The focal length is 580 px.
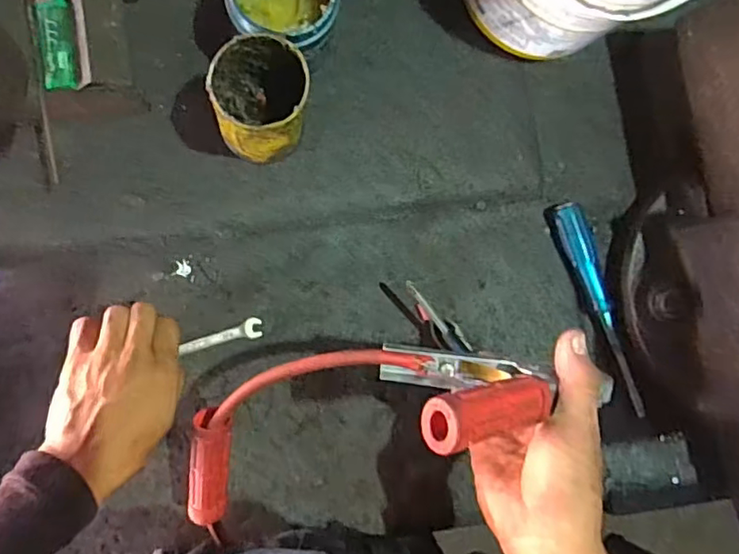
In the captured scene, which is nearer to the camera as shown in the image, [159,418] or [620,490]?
[159,418]

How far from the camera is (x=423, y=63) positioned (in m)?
0.55

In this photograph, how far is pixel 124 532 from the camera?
0.50 metres

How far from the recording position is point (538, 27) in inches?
20.20

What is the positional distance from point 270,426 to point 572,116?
416 millimetres

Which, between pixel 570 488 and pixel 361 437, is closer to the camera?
pixel 570 488

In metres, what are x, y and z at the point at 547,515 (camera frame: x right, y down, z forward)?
(0.106, 0.142, 0.371)

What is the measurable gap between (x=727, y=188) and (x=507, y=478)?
30.7cm

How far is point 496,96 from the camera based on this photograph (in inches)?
22.19

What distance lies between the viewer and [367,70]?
0.54 metres

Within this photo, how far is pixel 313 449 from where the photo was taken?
0.53 metres

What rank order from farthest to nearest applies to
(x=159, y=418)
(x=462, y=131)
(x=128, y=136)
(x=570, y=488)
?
(x=462, y=131)
(x=128, y=136)
(x=159, y=418)
(x=570, y=488)

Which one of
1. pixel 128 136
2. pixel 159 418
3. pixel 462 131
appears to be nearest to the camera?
pixel 159 418

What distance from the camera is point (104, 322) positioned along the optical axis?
439 mm

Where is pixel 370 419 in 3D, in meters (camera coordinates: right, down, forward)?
(-0.001, 0.128, 0.538)

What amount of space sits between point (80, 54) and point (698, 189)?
0.54m

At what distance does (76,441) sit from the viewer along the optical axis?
40.0 cm

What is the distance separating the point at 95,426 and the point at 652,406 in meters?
0.49

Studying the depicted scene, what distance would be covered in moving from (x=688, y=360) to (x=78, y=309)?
1.790ft

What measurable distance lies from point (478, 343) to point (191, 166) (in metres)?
0.31

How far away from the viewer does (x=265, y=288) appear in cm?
52.0

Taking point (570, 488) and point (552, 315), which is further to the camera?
point (552, 315)

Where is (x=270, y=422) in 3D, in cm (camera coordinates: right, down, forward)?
(-8.9, 12.8, 52.1)
